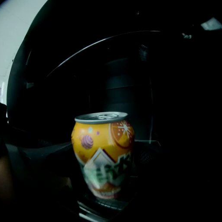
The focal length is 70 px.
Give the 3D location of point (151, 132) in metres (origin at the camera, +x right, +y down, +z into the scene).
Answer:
(0.168, 0.090, 0.242)

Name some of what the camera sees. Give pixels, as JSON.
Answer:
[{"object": "short orange can", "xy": [103, 158]}]

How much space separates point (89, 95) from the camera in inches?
12.21

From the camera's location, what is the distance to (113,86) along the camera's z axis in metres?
0.27

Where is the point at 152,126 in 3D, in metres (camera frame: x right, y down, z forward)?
(0.165, 0.059, 0.236)

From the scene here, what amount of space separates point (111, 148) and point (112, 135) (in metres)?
0.01

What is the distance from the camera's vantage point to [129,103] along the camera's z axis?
258 millimetres

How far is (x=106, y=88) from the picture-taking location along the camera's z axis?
27.9 centimetres

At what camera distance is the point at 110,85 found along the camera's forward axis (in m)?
0.27

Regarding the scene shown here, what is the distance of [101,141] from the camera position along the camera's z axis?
0.187 feet

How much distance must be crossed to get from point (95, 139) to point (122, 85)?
0.809 ft

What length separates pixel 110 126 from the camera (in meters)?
0.06

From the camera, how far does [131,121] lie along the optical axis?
264 millimetres

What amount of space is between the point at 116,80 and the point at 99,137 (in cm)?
25.6

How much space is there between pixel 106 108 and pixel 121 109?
6.8cm
